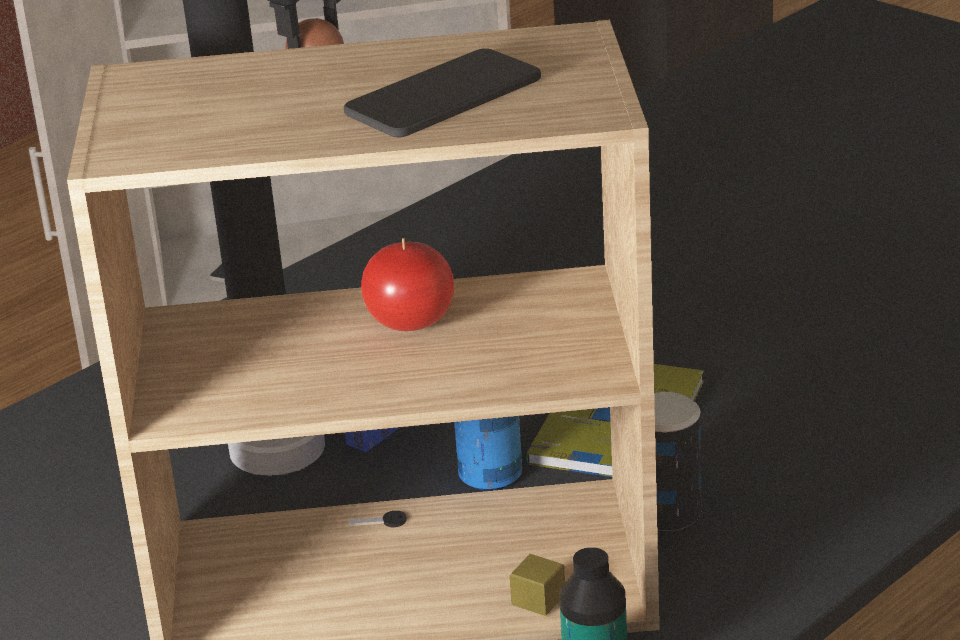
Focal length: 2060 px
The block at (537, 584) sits 1.85 m from the camera.
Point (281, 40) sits 3.76 m from the camera.
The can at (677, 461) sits 1.93 m from the camera.
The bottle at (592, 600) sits 1.74 m from the camera.
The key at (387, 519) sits 2.00 m from the camera.
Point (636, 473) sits 1.81 m from the camera.
